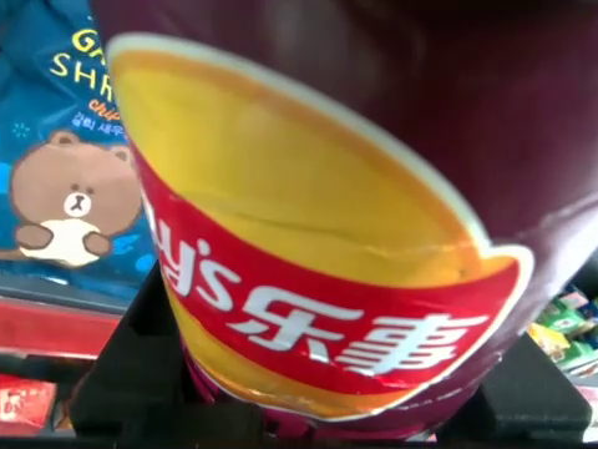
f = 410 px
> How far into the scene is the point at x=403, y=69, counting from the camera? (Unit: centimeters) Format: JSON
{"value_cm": 3.6}
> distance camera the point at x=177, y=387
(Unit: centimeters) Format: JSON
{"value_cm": 7.4}
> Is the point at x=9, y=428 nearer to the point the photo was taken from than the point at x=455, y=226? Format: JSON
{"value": false}
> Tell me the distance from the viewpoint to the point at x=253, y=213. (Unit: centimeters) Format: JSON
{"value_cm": 4.5}
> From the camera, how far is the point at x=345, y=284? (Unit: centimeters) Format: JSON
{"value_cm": 4.9}
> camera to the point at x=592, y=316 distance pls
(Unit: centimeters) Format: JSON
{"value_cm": 77.6}
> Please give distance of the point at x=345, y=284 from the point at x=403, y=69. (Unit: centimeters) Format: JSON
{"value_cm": 2.5}
